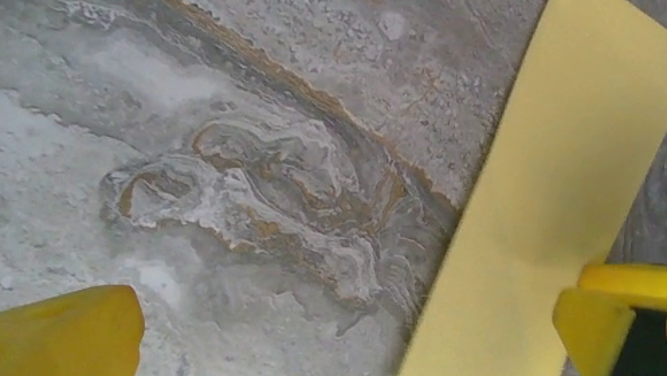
Q: What is the depth gap between the gripper fingertips and the yellow paper located at (604, 77), along the approach direction only, in cm?
A: Depth-wise, along the approach, the yellow paper located at (604, 77) lies in front of the fingers by 16.2 cm.
Q: From the jaws, how far left or right is the yellow paper located at (604, 77), in cm?
A: The sideways correction needed to align the end effector with the yellow paper located at (604, 77) is 9.5 cm right.
